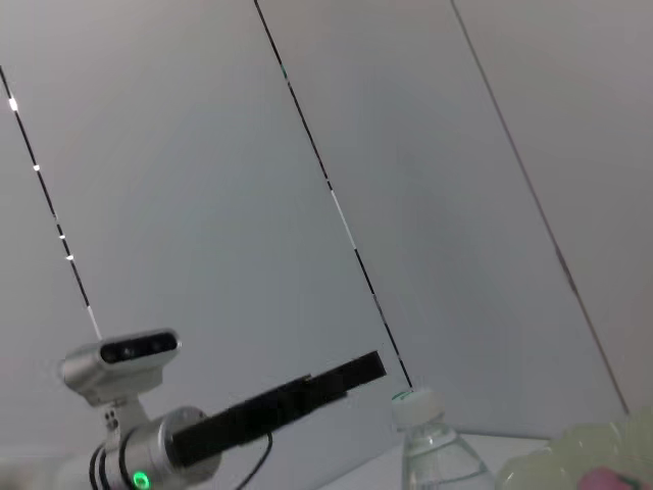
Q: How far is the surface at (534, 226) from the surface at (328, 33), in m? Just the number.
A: 0.424
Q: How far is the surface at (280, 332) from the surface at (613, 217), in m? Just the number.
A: 0.533
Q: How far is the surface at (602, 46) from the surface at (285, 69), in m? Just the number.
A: 0.602
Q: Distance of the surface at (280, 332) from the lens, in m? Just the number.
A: 0.952
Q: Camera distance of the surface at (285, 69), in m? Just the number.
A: 1.029
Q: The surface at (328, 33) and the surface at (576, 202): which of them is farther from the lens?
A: surface at (328, 33)
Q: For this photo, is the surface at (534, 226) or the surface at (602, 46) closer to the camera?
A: surface at (602, 46)
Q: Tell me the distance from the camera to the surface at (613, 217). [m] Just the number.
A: 0.574
